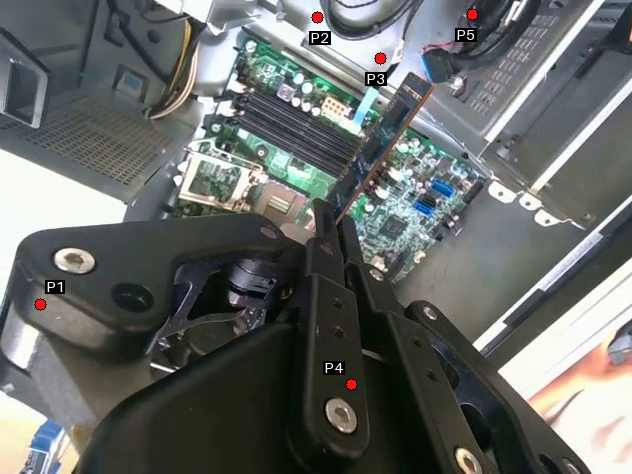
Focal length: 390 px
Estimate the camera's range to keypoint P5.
About 28.0 centimetres from the camera.
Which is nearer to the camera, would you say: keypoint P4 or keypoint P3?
Closer: keypoint P4
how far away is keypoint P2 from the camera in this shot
It's 30.6 centimetres away.
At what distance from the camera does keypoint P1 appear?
About 6.3 centimetres from the camera.
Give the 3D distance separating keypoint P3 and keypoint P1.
They're about 31.9 centimetres apart.
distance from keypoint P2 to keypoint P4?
Looks like 30.9 centimetres.
